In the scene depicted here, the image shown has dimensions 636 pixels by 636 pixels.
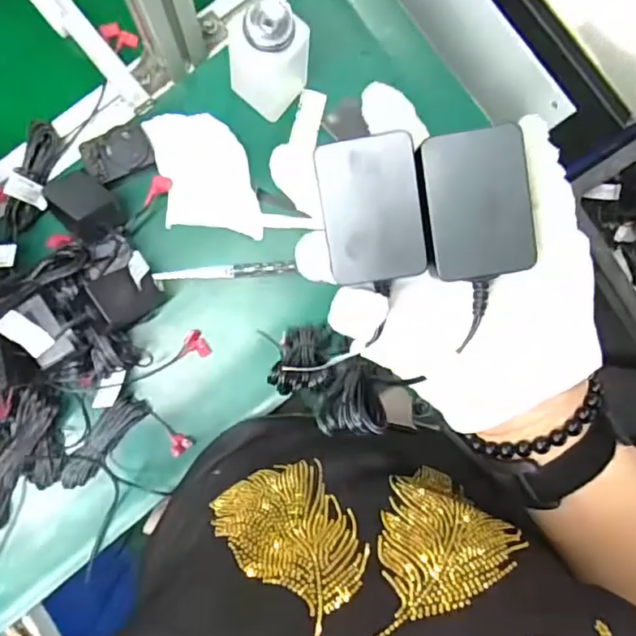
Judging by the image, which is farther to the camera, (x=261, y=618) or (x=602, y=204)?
(x=602, y=204)

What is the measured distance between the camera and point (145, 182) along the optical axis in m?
0.504

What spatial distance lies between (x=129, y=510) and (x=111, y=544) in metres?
0.037

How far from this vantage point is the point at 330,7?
0.543 meters

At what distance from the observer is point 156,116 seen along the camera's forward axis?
1.701ft

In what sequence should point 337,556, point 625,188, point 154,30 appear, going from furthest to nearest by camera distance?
1. point 625,188
2. point 154,30
3. point 337,556

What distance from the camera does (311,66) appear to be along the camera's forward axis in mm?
576

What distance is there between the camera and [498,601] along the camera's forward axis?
0.676 ft

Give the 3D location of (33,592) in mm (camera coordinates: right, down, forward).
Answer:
(-262, 253, 525)

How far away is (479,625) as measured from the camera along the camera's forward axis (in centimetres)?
19.7

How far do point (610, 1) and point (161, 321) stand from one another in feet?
1.605

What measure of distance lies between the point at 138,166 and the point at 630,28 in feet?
1.453

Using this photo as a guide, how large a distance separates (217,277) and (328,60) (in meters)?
0.247

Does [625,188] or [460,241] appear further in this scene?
[625,188]

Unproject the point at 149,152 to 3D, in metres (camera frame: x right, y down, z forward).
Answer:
(-0.149, -0.146, 0.503)

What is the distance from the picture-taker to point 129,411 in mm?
522

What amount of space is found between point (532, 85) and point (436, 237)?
0.456 meters

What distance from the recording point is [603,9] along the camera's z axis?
0.499m

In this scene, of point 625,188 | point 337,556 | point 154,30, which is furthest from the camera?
point 625,188

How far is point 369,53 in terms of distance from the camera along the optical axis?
0.559m

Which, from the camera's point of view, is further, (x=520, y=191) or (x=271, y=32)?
(x=271, y=32)

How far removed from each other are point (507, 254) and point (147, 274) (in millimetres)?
346

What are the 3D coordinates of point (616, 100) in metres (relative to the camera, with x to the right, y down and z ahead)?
(0.272, -0.199, 0.520)
